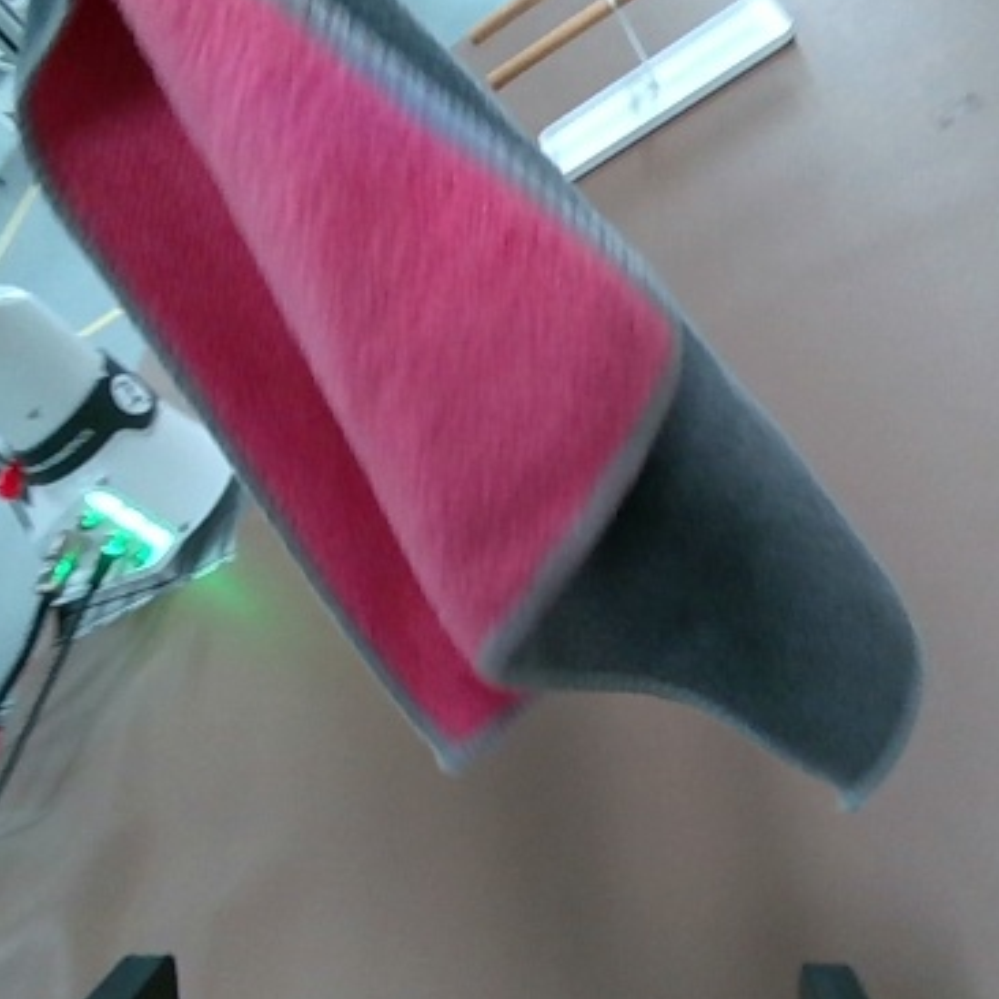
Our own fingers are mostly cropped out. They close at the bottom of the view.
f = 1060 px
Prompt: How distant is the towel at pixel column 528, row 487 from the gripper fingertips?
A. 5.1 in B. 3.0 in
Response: B. 3.0 in

